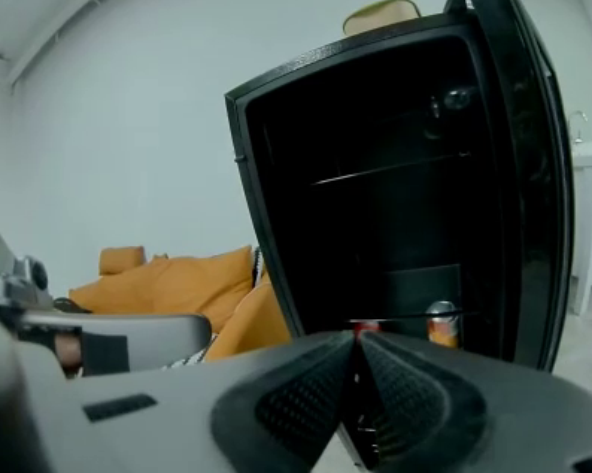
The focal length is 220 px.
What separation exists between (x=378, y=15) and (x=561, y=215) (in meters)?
0.31

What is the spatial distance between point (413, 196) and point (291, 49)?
0.92 m

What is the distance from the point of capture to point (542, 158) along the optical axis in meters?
0.11

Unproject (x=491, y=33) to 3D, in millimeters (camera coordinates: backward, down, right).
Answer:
(-106, -189, 165)

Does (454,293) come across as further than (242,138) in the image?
Yes

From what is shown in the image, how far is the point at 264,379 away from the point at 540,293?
0.27m

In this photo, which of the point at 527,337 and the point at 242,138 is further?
the point at 242,138

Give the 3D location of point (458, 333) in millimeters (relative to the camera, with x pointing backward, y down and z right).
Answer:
(-342, 197, 300)

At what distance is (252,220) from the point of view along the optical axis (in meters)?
0.35

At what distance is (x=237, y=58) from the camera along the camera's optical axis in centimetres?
92.0

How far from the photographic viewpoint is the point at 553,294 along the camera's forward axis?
0.13 metres

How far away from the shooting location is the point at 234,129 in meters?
0.32

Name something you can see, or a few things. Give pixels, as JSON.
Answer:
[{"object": "shelf", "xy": [378, 170]}]

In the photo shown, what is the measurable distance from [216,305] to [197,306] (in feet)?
0.29

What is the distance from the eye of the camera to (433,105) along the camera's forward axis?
22.4 centimetres

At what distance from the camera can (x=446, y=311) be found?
35.2 cm

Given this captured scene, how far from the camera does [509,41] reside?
9.5cm

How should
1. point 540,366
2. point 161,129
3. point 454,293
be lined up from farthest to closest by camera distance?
point 161,129, point 454,293, point 540,366
